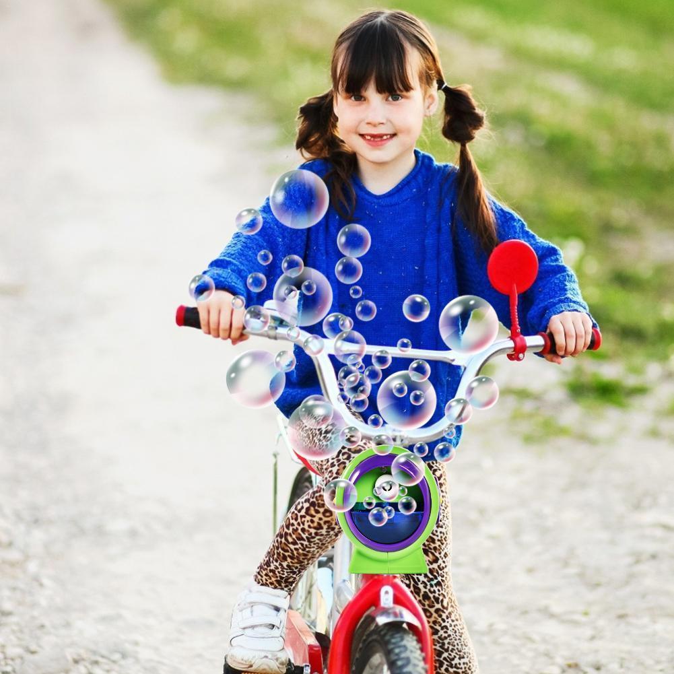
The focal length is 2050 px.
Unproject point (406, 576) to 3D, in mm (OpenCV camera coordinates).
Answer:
(165, 570, 4863)

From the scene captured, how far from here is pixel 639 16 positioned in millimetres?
44781

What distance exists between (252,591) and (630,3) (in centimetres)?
4277

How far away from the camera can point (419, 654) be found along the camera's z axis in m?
4.20

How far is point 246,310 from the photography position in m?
4.43

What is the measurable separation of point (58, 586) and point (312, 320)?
3.25m

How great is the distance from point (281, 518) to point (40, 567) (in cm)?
130

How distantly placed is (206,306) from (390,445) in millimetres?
509

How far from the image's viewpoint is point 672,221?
64.1ft

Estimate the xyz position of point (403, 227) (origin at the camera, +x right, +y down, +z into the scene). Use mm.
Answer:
(176, -288, 5410)

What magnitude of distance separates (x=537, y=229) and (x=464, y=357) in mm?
12593

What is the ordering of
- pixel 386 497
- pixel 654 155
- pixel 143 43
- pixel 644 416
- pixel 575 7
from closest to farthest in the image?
pixel 386 497 → pixel 644 416 → pixel 654 155 → pixel 143 43 → pixel 575 7

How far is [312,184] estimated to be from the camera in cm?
502

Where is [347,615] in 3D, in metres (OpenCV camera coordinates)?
(0.02, 0.62, 4.55)

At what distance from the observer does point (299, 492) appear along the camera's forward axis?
6.40 metres

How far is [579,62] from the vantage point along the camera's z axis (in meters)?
33.4

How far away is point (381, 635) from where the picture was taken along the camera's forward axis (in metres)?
4.29

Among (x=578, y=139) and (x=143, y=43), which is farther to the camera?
(x=143, y=43)

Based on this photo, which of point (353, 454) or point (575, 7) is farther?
point (575, 7)

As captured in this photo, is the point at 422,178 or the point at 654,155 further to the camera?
the point at 654,155

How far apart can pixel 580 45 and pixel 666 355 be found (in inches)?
978

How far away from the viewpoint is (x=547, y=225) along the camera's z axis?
17.4 metres

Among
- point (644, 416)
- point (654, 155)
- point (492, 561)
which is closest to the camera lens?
point (492, 561)
